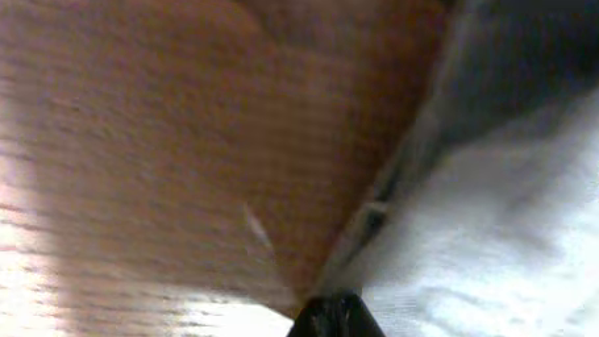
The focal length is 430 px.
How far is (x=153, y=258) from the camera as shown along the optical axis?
8.8 centimetres

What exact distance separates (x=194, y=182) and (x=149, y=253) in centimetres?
1.8

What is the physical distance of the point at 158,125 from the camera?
79 mm

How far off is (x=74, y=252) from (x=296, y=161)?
0.150 feet

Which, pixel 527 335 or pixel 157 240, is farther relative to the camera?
pixel 527 335

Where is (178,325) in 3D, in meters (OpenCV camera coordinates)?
(-0.026, 0.034, 0.094)

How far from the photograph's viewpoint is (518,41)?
0.266 feet

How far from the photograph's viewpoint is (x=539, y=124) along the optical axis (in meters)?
0.089

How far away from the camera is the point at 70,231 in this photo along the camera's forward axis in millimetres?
83

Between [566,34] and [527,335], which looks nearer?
[566,34]

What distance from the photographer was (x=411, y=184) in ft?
0.293

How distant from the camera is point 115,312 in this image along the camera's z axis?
90 millimetres

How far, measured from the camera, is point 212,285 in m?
0.092

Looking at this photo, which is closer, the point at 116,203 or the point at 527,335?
the point at 116,203

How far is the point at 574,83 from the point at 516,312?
0.060 m

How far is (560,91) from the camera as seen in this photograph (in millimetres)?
86

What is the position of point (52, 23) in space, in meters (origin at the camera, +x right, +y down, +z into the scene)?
(-0.039, -0.023, 0.071)

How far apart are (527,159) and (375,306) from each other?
0.048 m

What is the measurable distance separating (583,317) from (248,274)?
0.310 feet

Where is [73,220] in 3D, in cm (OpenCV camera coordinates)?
(-4.2, 1.0, 8.2)

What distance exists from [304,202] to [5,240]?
0.055m
